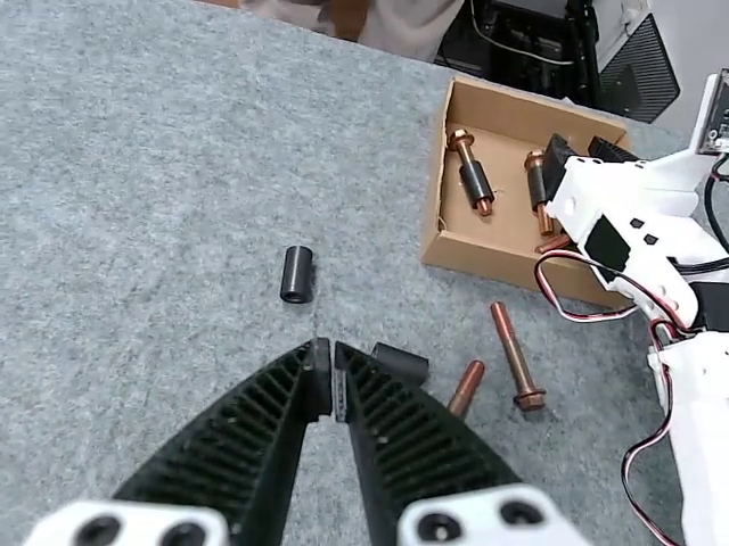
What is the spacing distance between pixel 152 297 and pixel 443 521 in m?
0.29

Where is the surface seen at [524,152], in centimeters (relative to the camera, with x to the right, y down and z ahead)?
(14.6, -9.5, 43.4)

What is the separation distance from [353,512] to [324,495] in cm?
1.8

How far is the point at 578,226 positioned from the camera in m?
0.33

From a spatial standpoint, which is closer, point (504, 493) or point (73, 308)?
point (504, 493)

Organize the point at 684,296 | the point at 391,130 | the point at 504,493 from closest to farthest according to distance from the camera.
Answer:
the point at 504,493 → the point at 684,296 → the point at 391,130

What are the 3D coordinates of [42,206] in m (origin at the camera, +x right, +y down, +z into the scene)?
(-0.208, -0.041, 0.352)

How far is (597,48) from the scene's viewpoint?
122.2 cm

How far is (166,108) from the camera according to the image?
40.8cm

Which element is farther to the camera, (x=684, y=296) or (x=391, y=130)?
(x=391, y=130)

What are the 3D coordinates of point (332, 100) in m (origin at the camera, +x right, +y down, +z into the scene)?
(-0.015, -0.140, 0.435)

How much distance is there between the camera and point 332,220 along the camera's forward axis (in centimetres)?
37.7

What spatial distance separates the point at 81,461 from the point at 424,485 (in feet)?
0.84

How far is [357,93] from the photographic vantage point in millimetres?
443

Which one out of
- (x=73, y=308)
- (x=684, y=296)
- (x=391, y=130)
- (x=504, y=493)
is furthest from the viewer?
(x=391, y=130)

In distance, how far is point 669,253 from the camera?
0.902 feet

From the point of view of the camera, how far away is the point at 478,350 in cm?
33.9

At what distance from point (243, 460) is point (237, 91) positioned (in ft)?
1.27

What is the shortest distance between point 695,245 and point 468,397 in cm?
15.0

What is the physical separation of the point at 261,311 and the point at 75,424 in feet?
0.40

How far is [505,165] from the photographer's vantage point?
0.42m

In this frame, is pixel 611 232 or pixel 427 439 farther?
pixel 611 232

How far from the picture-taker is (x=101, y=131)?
1.277ft
